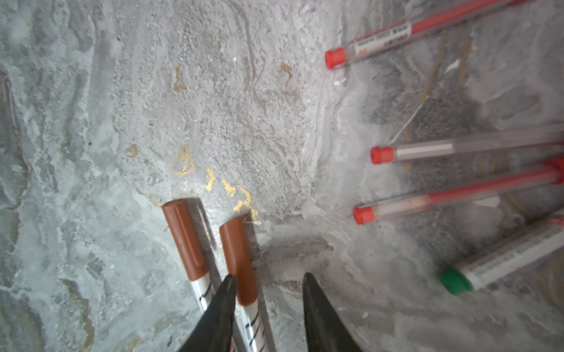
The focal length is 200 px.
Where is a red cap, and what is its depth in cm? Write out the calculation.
Position in the image: (335, 57)
Endpoints: (325, 61), (346, 55)
Apparent size = √((346 − 325)² + (61 − 55)²) = 22 px
Physical size ≈ 1.1 cm
Distance = focal length × physical size / apparent size = 200 × 1.1 / 22 = 10.0 cm
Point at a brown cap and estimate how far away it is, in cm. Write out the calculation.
Position in the image: (175, 209)
Endpoints: (175, 243), (196, 235)
Apparent size = √((196 − 175)² + (243 − 235)²) = 22 px
Physical size ≈ 1.1 cm
Distance = focal length × physical size / apparent size = 200 × 1.1 / 22 = 10.0 cm
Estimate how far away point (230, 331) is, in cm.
8.1
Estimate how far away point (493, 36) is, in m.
0.093
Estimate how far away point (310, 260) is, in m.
0.106
